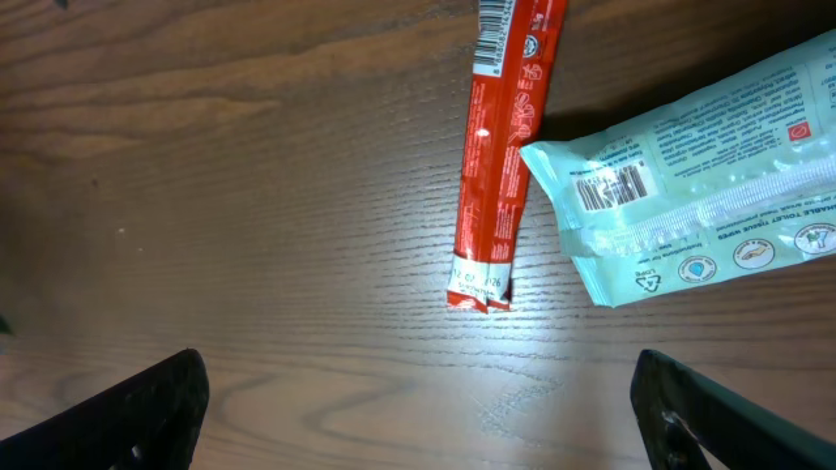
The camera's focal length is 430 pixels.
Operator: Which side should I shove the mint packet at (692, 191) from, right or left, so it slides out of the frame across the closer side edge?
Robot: left
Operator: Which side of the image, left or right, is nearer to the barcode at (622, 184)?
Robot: right
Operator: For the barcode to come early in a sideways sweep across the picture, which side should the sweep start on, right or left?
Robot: right
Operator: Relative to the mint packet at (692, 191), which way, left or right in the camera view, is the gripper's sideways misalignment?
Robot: left
